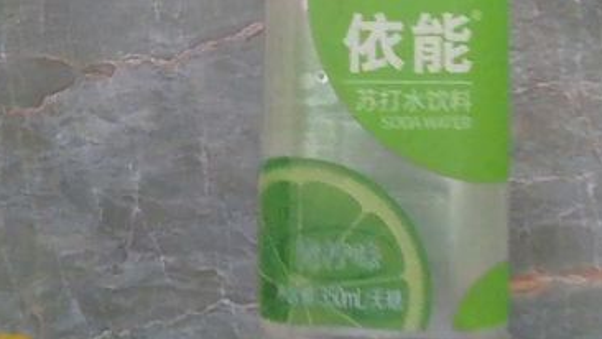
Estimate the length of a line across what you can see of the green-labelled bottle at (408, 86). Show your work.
Real span ~ 5.3 cm
Edges: (263, 86), (509, 86)
Span in pixels = 509 - 263 = 246 px
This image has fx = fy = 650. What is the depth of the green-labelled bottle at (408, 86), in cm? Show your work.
Depth = focal length * real span / span in pixels = 650 * 5.3 / 246 = 14.0 cm
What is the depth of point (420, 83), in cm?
13.2
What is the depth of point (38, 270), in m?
0.20
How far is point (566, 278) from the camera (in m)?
0.18
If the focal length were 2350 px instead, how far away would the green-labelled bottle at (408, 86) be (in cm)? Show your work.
Depth = focal length * real span / span in pixels = 2350 * 5.3 / 246 = 50.6 cm
